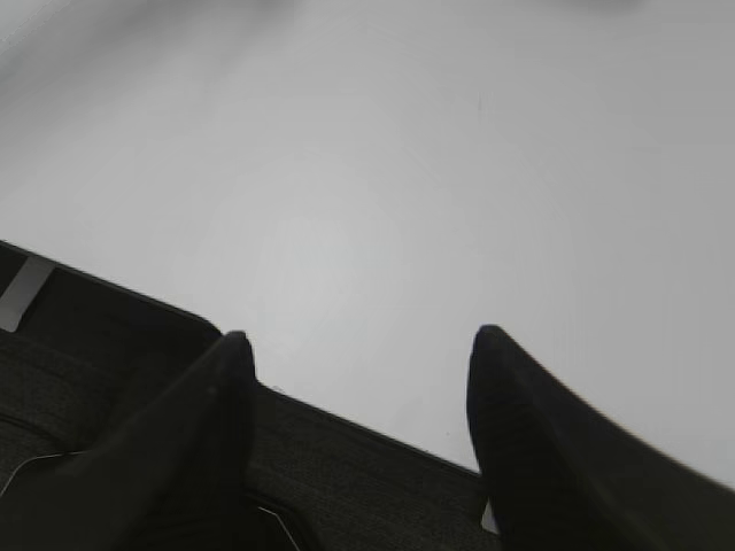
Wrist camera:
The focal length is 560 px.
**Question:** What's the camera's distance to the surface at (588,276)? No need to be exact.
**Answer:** 13 inches.

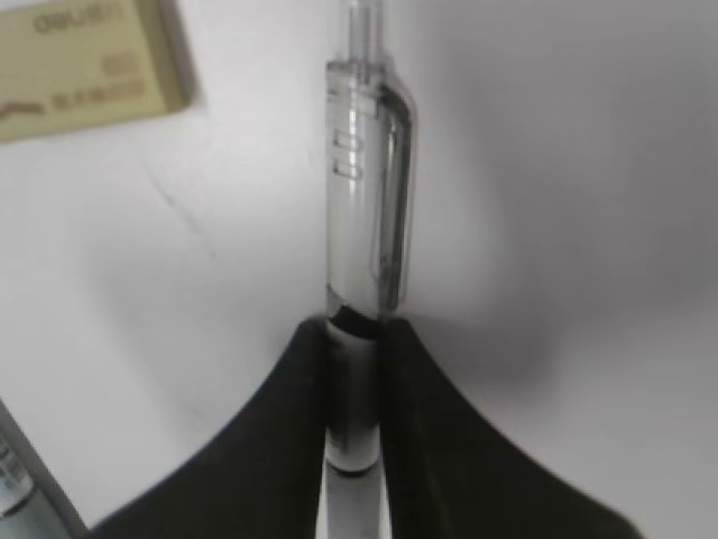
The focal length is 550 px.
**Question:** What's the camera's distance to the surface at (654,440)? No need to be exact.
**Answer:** 5 inches.

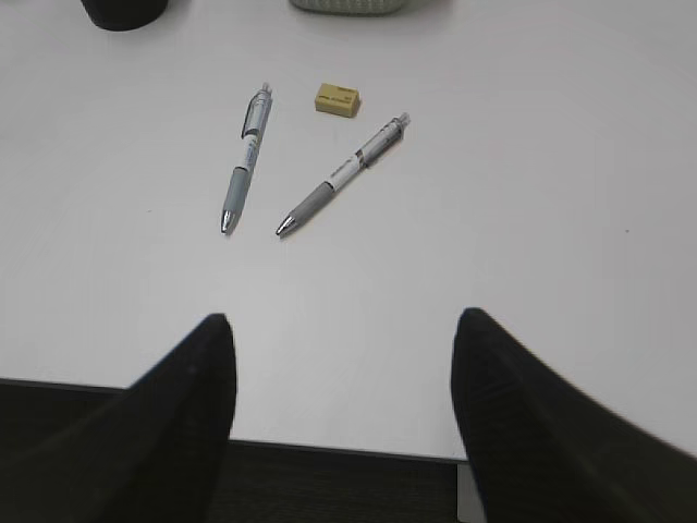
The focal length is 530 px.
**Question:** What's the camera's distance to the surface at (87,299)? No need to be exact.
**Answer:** 14 inches.

